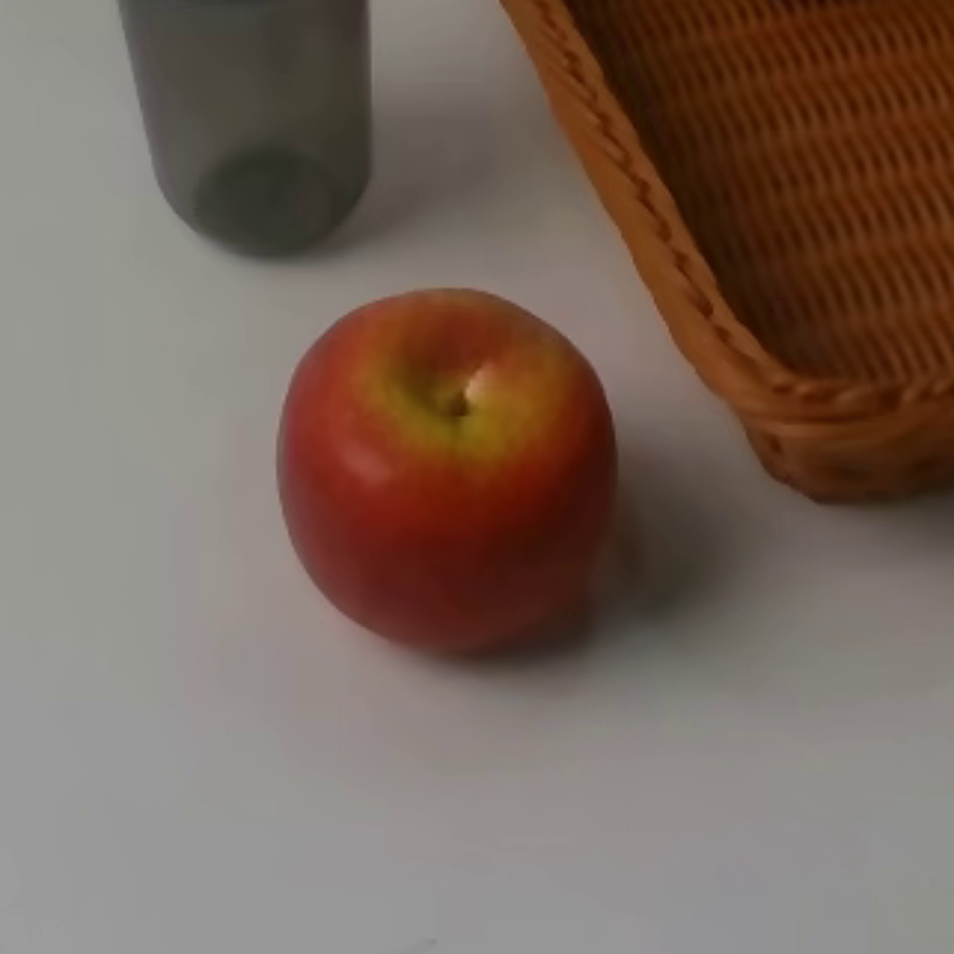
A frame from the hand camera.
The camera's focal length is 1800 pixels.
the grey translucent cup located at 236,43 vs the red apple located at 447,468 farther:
The grey translucent cup
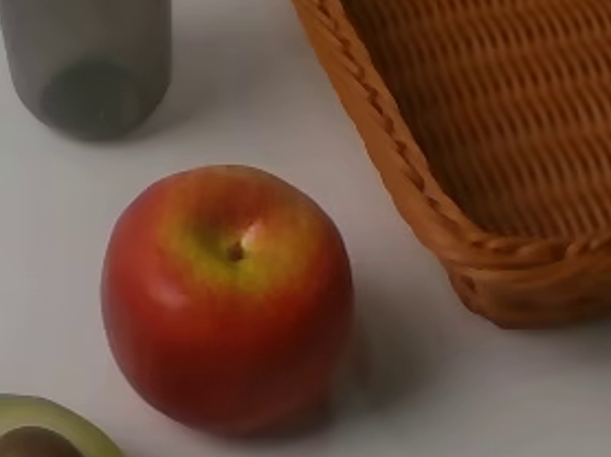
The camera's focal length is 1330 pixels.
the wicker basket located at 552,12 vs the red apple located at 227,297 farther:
The wicker basket
